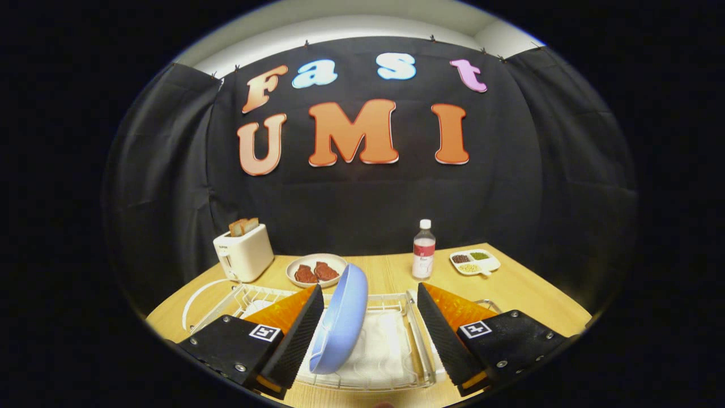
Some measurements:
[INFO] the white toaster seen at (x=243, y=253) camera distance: 17.0 in
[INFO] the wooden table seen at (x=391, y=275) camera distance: 20.6 in
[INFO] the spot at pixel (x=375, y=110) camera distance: 24.2 in
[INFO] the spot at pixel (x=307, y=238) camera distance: 29.4 in
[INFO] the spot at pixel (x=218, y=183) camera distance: 27.5 in
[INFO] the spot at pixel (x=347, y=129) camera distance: 25.0 in
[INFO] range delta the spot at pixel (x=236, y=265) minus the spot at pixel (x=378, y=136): -8.8 in
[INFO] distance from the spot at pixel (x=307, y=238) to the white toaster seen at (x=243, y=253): 13.0 in
